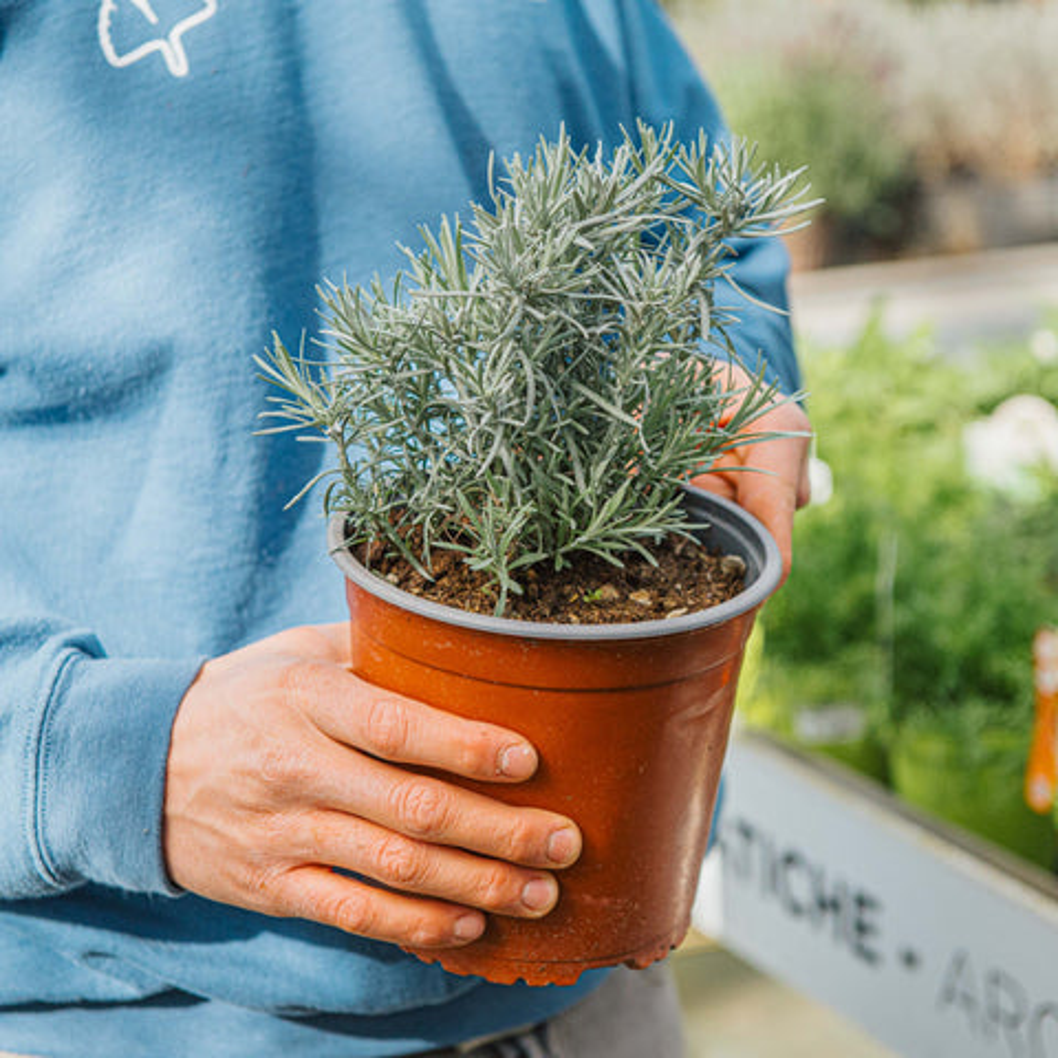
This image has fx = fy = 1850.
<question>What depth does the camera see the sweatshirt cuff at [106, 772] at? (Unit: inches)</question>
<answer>25.1 inches.</answer>
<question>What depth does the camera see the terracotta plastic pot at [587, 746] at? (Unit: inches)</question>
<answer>23.6 inches.</answer>
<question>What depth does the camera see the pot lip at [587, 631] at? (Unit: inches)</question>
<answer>22.5 inches.</answer>
